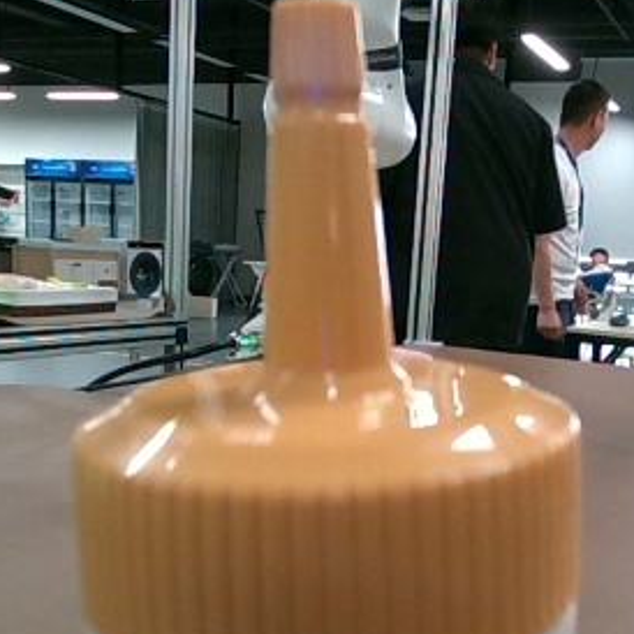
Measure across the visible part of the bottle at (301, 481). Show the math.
True span: about 4.8 cm
Edges: (77, 481), (577, 481)
Apparent span = 577 - 77 = 500 px
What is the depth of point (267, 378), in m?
0.090
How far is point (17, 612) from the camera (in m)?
0.432
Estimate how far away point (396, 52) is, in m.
1.102
